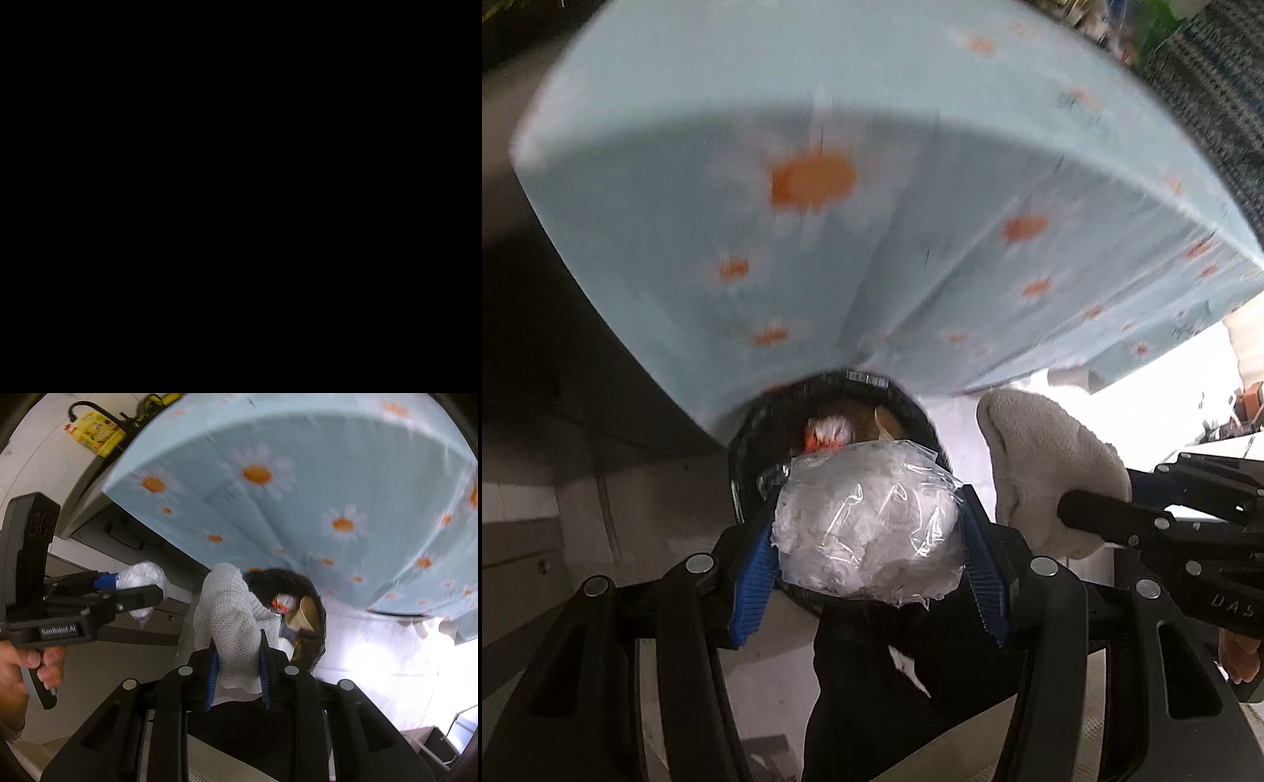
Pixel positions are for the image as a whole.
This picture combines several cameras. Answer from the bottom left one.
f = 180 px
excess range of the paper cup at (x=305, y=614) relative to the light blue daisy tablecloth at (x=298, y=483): 252 millimetres
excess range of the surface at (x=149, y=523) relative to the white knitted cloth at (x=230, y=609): 123 millimetres
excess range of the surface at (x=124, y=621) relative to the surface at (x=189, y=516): 500 millimetres
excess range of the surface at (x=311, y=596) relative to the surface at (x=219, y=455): 249 millimetres
